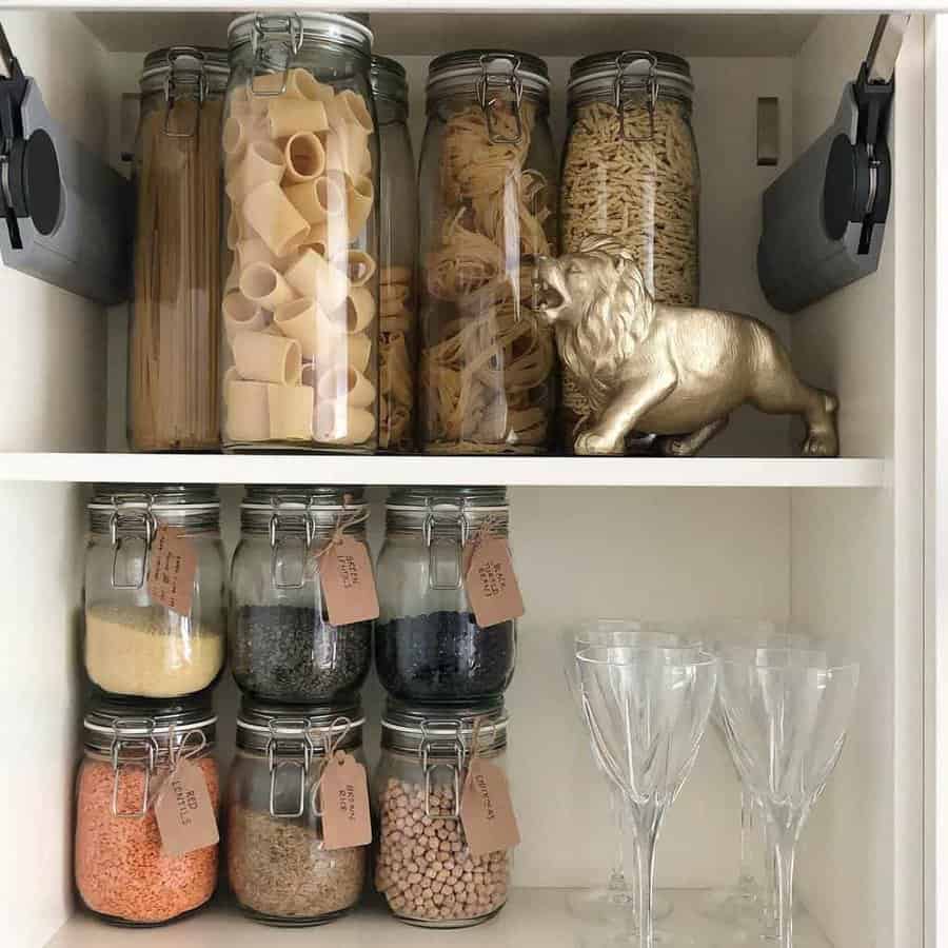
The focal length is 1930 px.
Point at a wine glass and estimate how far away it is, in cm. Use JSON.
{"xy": [751, 846], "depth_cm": 140.7}
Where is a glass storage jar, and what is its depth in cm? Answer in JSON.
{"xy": [300, 235], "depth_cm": 126.1}
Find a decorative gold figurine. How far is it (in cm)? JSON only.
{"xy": [665, 358], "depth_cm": 129.7}
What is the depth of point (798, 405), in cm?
132.6
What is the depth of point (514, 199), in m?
1.324
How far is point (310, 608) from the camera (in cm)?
134.4
